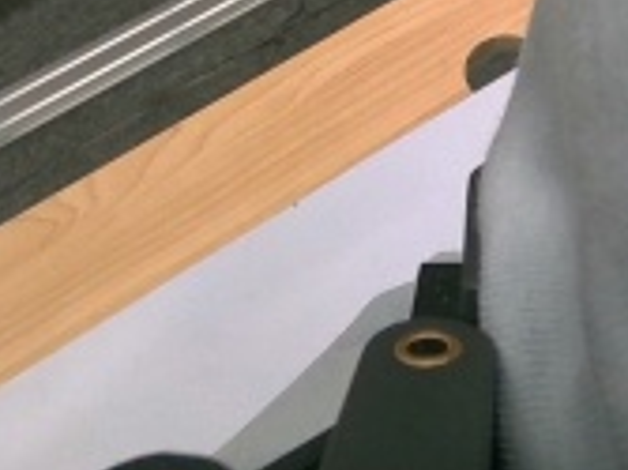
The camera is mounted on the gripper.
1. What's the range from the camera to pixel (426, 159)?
approx. 43.4cm
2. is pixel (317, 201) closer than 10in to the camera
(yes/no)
no
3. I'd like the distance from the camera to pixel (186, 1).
approx. 127.9cm
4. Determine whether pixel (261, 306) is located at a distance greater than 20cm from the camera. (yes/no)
yes
